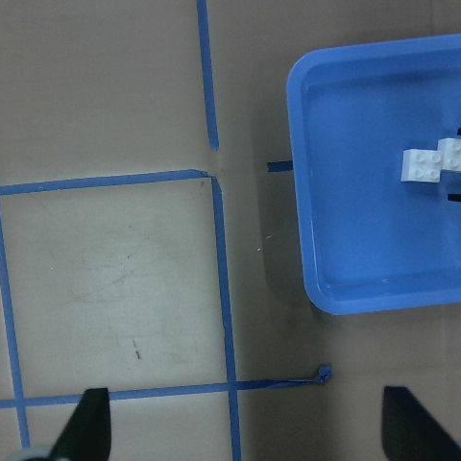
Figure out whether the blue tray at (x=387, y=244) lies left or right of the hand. right
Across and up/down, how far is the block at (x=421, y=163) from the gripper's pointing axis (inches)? right 7.7in, then up 3.7in
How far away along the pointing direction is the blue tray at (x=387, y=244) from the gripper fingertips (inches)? approx. 12.9in
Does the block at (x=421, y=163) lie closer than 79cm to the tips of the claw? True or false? true
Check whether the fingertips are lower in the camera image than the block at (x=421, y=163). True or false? true
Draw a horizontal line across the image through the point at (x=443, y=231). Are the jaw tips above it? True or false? false
